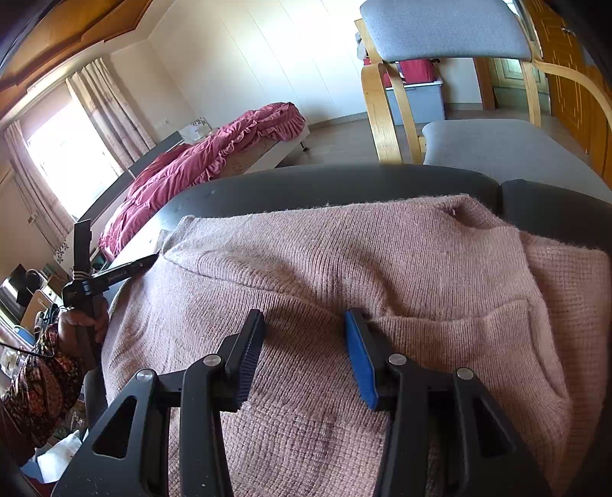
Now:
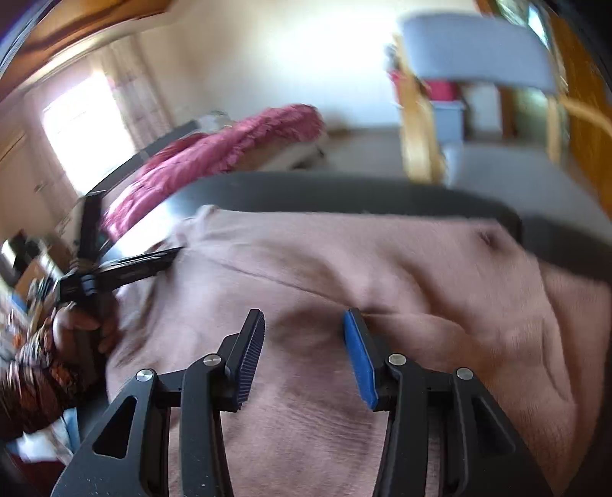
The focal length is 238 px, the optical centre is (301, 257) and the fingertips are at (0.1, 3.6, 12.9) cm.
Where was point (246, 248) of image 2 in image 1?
[212, 254]
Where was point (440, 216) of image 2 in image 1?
[404, 196]
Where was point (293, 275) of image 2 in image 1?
[254, 277]
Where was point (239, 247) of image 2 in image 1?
[206, 254]
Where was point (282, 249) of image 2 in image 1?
[243, 251]
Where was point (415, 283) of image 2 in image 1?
[375, 271]
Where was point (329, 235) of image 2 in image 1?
[287, 232]
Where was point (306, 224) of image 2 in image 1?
[266, 224]
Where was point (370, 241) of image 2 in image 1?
[326, 233]
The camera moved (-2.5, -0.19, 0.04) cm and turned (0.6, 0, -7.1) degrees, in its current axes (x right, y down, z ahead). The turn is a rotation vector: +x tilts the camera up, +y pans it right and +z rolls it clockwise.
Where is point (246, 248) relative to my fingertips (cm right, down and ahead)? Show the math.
Match in image 1: (212, 254)
Lens distortion: too large to triangulate
Depth by eye ≈ 18.2 cm
Right of the camera = (x − centre x) × depth / focal length = (246 − 301) × 18.2 / 238 = -4.2 cm
Down from the camera = (y − centre y) × depth / focal length = (248 − 257) × 18.2 / 238 = -0.7 cm
From the fingertips = (right, down, depth) − fingertips = (-4.2, -0.7, 18.2) − (0.1, 3.6, 12.9) = (-4.3, -4.3, 5.3) cm
Between the fingers? no
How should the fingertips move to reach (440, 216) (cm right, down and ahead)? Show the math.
Match in image 1: (404, 196)
Lens distortion: too large to triangulate
Depth by eye ≈ 20.8 cm
Right of the camera ≈ 14.0 cm
Down from the camera ≈ -4.1 cm
From the fingertips = (right, down, depth) − fingertips = (14.0, -4.1, 20.8) − (0.1, 3.6, 12.9) = (13.9, -7.7, 7.9) cm
Between the fingers? no
